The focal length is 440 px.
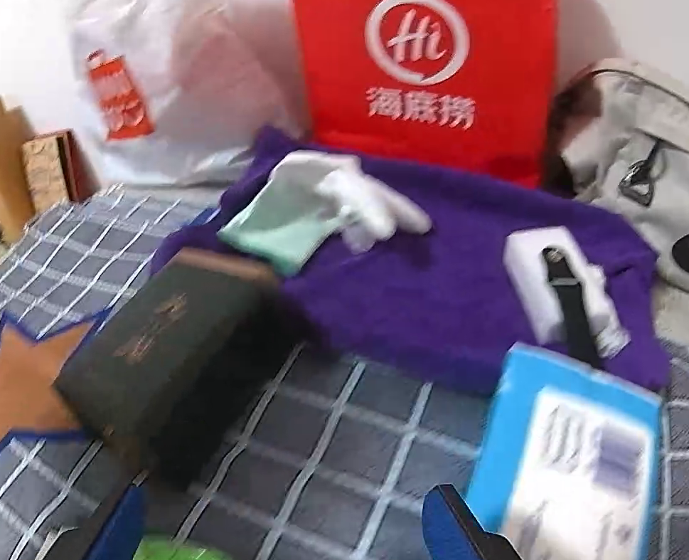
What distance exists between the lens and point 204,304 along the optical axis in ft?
0.738

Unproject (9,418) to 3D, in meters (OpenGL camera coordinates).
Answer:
(-0.240, -0.089, -0.236)

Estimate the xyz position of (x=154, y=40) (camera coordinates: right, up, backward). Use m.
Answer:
(-0.155, 0.224, -0.323)

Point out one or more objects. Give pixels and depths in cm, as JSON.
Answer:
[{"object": "purple blanket", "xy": [452, 288], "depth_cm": 31.4}, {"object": "red bag", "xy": [424, 32], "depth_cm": 32.5}]

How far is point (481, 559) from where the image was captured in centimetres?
6.8

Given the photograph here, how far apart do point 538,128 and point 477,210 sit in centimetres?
9.7

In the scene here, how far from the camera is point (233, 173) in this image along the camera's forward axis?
0.436 metres

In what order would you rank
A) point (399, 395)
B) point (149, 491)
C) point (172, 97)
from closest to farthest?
point (149, 491)
point (399, 395)
point (172, 97)

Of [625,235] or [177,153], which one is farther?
[177,153]

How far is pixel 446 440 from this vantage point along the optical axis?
225 mm

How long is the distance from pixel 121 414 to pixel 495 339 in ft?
0.743

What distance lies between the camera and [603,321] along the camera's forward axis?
250mm

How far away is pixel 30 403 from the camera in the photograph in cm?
24.7

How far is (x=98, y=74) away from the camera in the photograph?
1.172ft

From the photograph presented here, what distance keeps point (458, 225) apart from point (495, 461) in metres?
0.250

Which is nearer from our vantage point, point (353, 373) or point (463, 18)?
point (353, 373)

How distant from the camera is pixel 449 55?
33.0cm

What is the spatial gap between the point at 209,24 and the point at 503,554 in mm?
435
